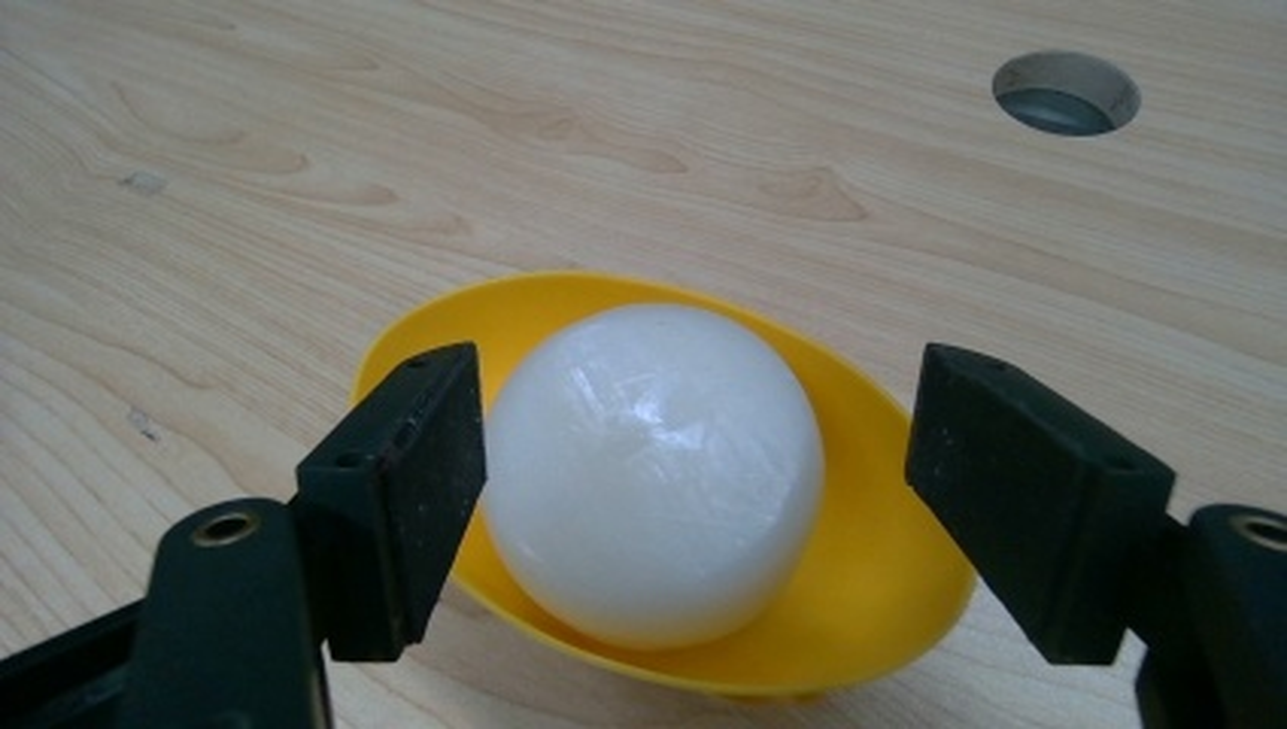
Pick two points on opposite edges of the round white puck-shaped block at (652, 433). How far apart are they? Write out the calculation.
True span ≈ 6.5 cm
Edge pixels: (652, 305), (652, 648)
Span in pixels = 648 − 305 = 343 px
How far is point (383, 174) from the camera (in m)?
0.26
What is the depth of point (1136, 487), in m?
0.07
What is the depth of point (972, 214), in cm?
22.1
